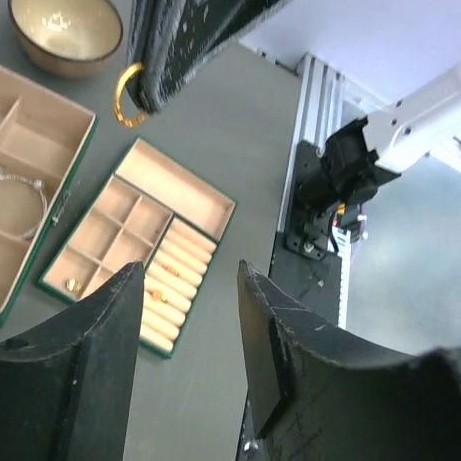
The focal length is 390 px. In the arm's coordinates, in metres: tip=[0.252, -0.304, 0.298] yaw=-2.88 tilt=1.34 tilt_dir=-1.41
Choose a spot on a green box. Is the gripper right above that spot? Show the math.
Green box: pixel (155, 215)
Where the gripper would land: (82, 355)
Error right in the image ~ 0.067 m
Error up in the image ~ 0.163 m
Image right, in the arm's axes = (cos(yaw), sin(yaw)) = (cos(-2.88), sin(-2.88)) = (-0.966, -0.259)
Image up, in the arm's axes = (-sin(yaw), cos(yaw)) = (0.259, -0.966)
Move = error right * image right + error up * image up = 0.067 * (-0.966, -0.259) + 0.163 * (0.259, -0.966) = (-0.023, -0.175) m
Target = tip + move = (0.252, -0.304) + (-0.023, -0.175) = (0.229, -0.479) m
Distance to move = sqrt((-0.023)**2 + (-0.175)**2) = 0.177 m
Lined up (within 0.02 m)? 0.177 >= 0.02, so no
